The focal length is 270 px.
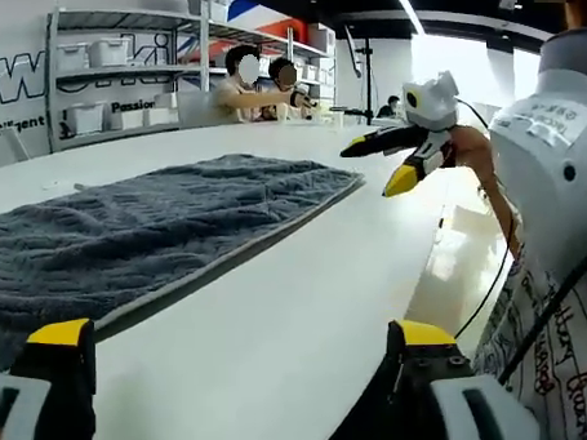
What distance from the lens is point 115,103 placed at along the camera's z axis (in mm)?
2217

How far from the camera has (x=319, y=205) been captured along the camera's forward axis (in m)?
0.341

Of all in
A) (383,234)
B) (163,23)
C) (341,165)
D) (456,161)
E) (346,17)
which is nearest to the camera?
(383,234)

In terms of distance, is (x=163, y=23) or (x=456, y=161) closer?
(x=456, y=161)

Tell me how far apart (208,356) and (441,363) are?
0.119m

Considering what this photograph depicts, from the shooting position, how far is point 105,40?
4.557 ft

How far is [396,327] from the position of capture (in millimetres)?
110

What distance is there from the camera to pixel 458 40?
13.106 feet

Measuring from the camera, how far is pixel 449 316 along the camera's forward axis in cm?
134.8

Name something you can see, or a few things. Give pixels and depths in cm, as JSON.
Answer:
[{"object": "grey ribbed towel", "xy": [118, 244], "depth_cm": 20.1}, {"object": "white table", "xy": [272, 328], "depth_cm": 16.2}]

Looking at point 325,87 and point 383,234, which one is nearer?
point 383,234

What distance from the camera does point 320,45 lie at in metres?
4.428

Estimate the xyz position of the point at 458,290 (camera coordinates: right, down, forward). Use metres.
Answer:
(1.131, 0.489, 1.558)

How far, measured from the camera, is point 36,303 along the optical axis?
0.117m

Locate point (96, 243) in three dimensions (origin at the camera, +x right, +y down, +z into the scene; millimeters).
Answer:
(-169, 24, 191)

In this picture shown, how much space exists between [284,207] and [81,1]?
3.159 metres

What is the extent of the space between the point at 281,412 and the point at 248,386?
0.076 ft

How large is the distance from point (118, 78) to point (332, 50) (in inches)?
157.18
